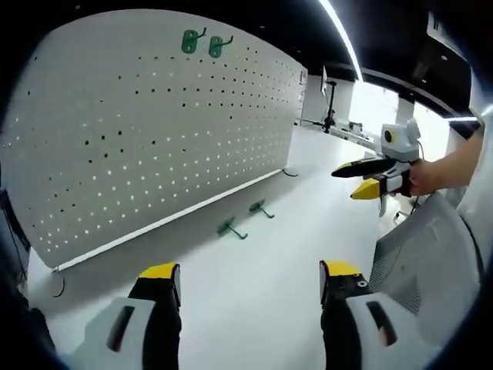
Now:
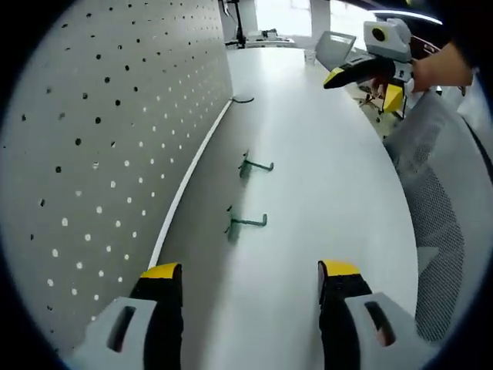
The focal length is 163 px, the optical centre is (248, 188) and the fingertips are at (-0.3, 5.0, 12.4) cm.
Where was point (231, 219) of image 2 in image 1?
[227, 224]
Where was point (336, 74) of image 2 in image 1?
[344, 166]
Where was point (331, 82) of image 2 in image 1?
[338, 172]
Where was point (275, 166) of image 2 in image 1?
[274, 217]
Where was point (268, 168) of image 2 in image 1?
[269, 216]
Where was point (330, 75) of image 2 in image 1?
[340, 167]
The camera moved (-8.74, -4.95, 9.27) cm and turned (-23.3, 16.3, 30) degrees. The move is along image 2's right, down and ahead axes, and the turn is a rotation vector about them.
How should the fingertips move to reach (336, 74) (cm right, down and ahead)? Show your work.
Same point in image 1: (344, 166)
Lens distortion: too large to triangulate
Estimated depth ≈ 16.9 cm
Right of the camera ≈ 12.9 cm
Down from the camera ≈ -16.6 cm
Offset = (right, down, depth) - fingertips = (12.9, -16.6, 16.9) - (-0.3, 5.0, 12.4) = (13.2, -21.6, 4.5) cm
Would closing now pinch that exact spot? no
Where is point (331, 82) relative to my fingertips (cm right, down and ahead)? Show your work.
Same point in image 1: (338, 172)
Lens distortion: too large to triangulate
Estimated depth ≈ 18.0 cm
Right of the camera ≈ 12.3 cm
Down from the camera ≈ -15.7 cm
Offset = (right, down, depth) - fingertips = (12.3, -15.7, 18.0) - (-0.3, 5.0, 12.4) = (12.6, -20.7, 5.6) cm
Would closing now pinch that exact spot? no
